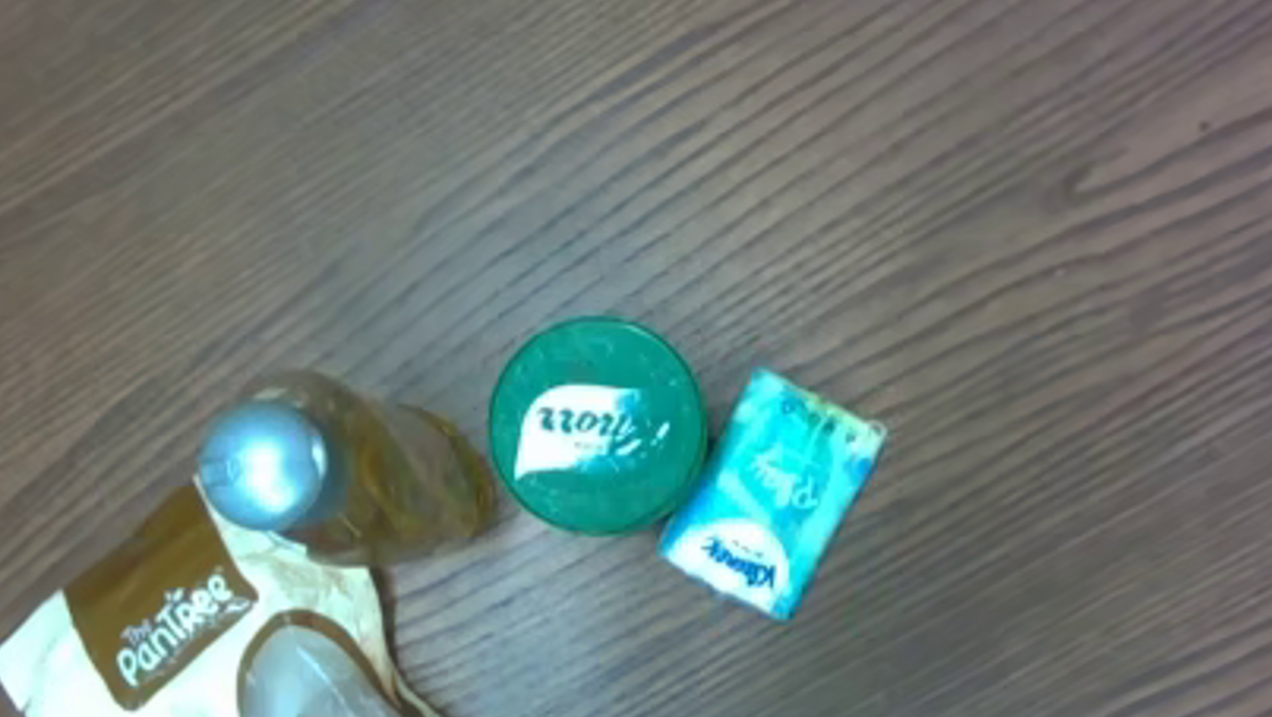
Q: Estimate the green-lidded jar's real width, not how big it looks in the image. I need it in cm. Tell me briefly.
A: Maybe 6.3 cm.
Q: How far is the teal wipes packet from me, looking through this camera in cm? Tell me briefly.
A: Maybe 35.1 cm.
